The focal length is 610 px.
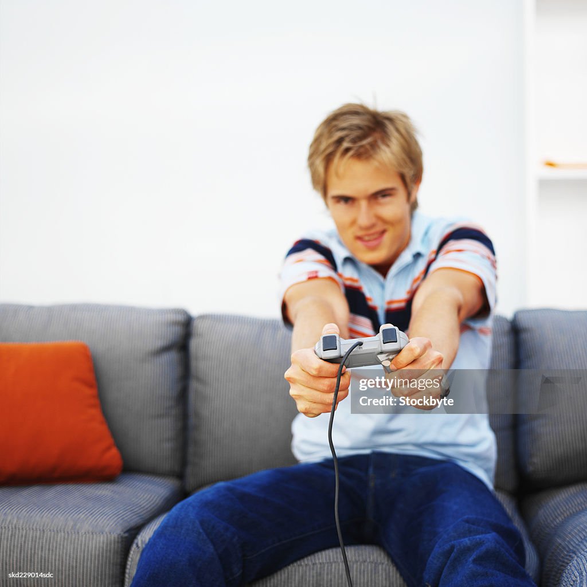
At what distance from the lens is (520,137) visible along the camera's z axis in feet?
6.66

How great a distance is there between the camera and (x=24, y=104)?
2.17 m

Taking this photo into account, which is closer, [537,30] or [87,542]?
[87,542]

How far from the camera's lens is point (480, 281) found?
3.59 ft

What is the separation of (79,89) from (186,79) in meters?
0.39

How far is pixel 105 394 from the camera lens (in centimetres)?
159

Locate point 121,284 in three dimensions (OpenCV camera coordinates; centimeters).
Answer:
(-60, -3, 212)

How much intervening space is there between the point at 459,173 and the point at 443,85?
30cm

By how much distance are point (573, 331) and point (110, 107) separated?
1.66 metres

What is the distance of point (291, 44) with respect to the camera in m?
2.10

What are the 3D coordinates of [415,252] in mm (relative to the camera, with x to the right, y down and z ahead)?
(252, -85, 1254)

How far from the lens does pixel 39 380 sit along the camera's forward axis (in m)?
1.46

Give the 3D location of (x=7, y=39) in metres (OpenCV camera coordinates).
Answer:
(-1.02, -0.91, 2.17)

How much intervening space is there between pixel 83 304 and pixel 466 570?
1270 mm

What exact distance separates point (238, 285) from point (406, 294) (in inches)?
38.1

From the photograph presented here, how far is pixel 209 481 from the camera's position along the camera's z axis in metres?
1.55

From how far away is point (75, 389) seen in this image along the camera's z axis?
149 cm

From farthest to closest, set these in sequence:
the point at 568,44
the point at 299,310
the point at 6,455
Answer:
the point at 568,44 → the point at 6,455 → the point at 299,310

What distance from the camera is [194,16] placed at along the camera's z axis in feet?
6.97

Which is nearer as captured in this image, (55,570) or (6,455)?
(55,570)

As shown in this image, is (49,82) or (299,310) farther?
(49,82)

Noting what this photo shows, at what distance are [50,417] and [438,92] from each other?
5.16ft

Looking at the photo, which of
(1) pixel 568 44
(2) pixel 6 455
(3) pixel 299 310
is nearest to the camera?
(3) pixel 299 310
